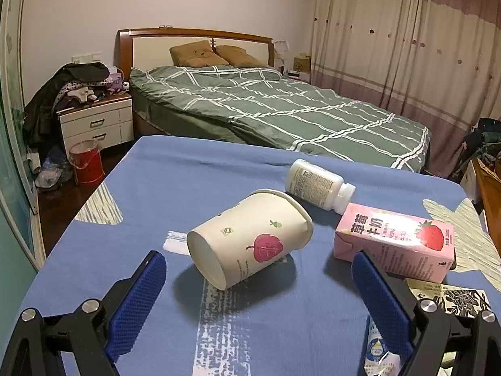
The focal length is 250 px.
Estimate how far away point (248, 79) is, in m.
2.039
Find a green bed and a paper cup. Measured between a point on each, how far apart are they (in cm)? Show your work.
Green bed: at (278, 112), depth ≈ 132.2 cm
Paper cup: at (250, 241), depth ≈ 18.6 cm
Difference in the image plane ≈ 48.1 cm
Depth difference = 132.2 - 18.6 = 113.6 cm
Total distance = √(difference in the image plane² + depth difference²) = √(48.1² + 113.6²) = 123.4 cm
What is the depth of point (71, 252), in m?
0.194
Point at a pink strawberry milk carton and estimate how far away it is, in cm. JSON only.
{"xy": [395, 241], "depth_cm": 19.9}
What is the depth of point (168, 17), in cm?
180.5
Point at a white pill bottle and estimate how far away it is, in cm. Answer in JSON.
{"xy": [317, 185], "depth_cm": 29.9}
